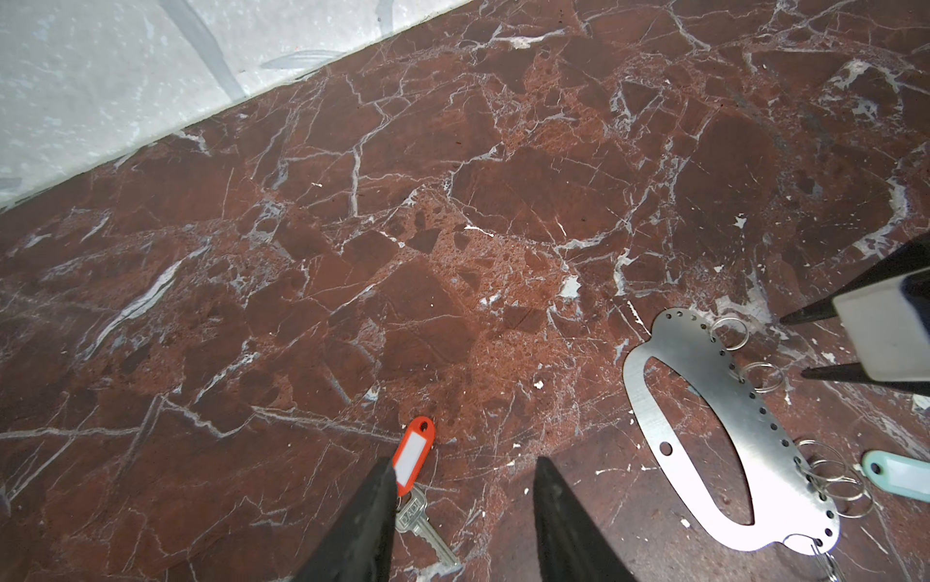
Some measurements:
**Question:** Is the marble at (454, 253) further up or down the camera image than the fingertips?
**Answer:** The marble at (454, 253) is further up in the camera image.

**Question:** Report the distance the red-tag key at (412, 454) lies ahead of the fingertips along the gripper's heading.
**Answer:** Around 3.5 in forward.

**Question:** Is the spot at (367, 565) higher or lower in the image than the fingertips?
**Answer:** In the image, the spot at (367, 565) appears lower than the fingertips.

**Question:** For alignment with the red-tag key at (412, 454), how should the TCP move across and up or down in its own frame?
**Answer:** Go 1.3 in left and 4.1 in down.

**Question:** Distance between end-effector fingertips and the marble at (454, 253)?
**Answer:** Estimated at 8.1 in.

